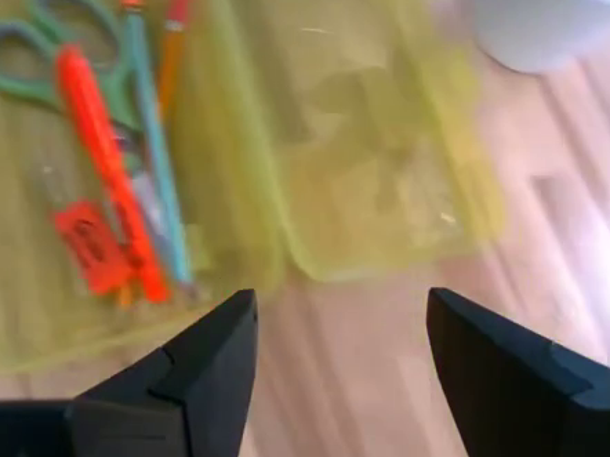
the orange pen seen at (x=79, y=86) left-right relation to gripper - left
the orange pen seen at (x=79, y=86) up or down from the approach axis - up
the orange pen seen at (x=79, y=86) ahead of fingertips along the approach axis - 14 centimeters
